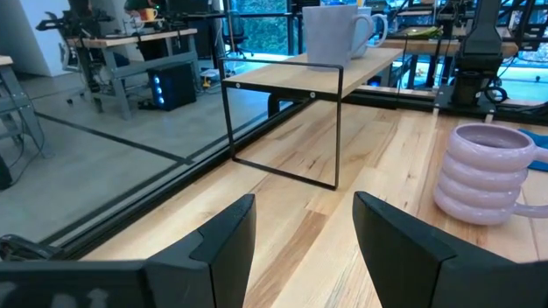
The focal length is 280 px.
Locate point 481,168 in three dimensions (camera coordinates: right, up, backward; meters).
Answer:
(0.228, -0.016, -0.306)

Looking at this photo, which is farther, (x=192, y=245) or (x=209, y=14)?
(x=209, y=14)

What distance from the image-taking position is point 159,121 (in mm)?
3163

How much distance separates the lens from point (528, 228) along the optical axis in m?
0.335

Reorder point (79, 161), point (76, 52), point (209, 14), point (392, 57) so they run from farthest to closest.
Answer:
point (209, 14) → point (76, 52) → point (79, 161) → point (392, 57)

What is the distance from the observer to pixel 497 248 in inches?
12.25

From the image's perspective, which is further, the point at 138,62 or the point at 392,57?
the point at 138,62

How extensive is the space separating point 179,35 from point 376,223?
152.43 inches

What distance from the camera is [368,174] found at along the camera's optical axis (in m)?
0.461

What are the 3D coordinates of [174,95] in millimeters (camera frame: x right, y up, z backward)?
(-1192, 698, -3419)

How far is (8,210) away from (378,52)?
2.404 m

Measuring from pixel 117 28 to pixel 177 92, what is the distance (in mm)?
923

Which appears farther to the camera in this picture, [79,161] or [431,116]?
[79,161]

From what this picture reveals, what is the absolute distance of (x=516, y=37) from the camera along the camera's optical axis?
5.613 feet

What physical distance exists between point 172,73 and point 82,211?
198.2 centimetres

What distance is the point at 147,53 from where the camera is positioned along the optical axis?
3.453 m

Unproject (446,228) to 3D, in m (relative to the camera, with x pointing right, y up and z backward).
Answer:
(0.212, -0.092, -0.343)

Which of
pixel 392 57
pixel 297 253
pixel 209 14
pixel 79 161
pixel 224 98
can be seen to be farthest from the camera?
pixel 209 14

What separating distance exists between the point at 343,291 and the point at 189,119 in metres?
3.110

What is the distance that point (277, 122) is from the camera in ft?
2.182

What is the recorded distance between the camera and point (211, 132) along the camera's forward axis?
9.247ft

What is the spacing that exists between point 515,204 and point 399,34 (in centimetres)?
203.9

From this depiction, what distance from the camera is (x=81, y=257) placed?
334mm
